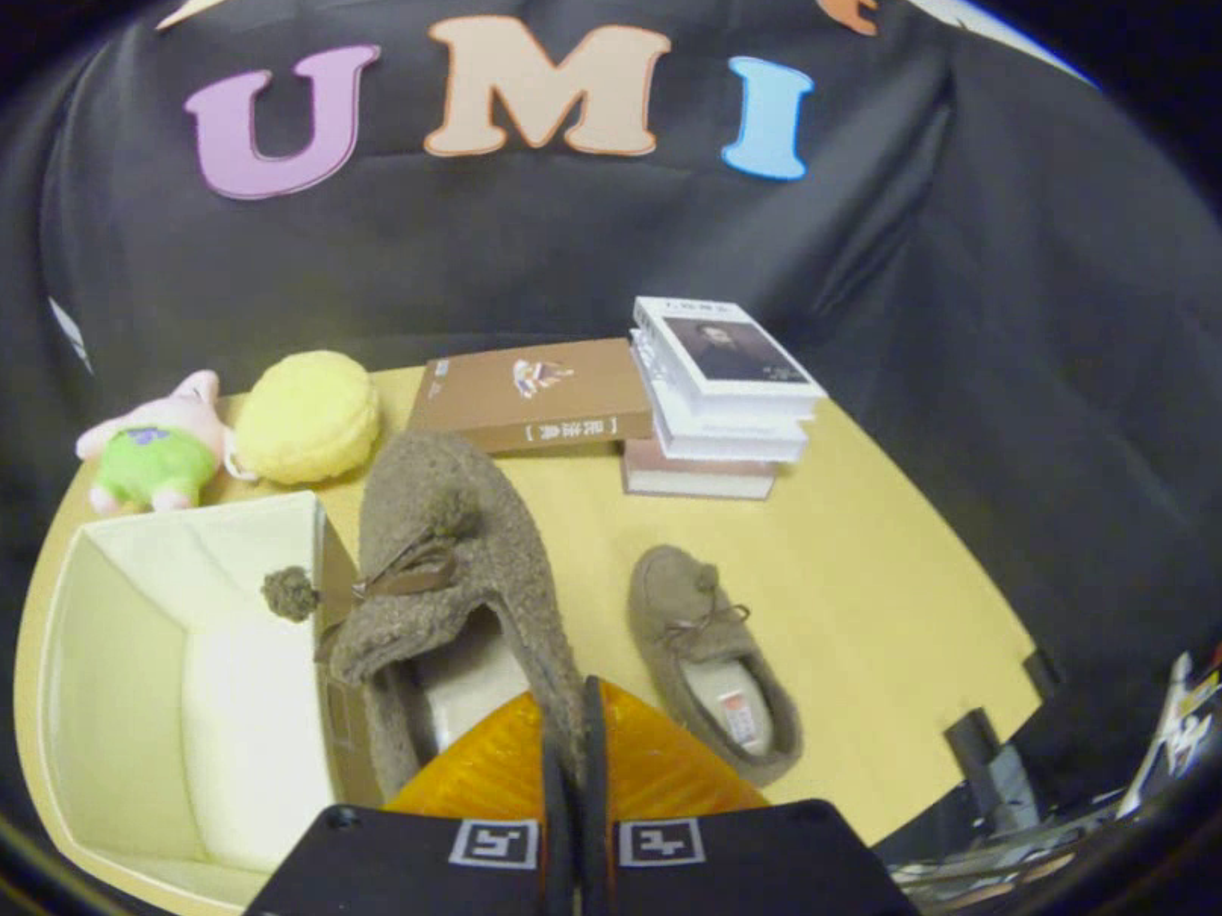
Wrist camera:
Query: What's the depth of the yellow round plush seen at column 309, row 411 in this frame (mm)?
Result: The camera is separated from the yellow round plush seen at column 309, row 411 by 439 mm.
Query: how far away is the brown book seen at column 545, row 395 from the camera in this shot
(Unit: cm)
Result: In this image, the depth of the brown book seen at column 545, row 395 is roughly 55.2 cm.
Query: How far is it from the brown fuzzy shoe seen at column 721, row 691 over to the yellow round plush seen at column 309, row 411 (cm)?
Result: The direct distance between the brown fuzzy shoe seen at column 721, row 691 and the yellow round plush seen at column 309, row 411 works out to 46.6 cm.
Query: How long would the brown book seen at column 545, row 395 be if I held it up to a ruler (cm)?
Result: The estimated length of the brown book seen at column 545, row 395 is 27.0 cm.
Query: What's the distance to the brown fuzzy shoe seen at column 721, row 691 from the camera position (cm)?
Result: The distance from the camera to the brown fuzzy shoe seen at column 721, row 691 is 31.4 cm.
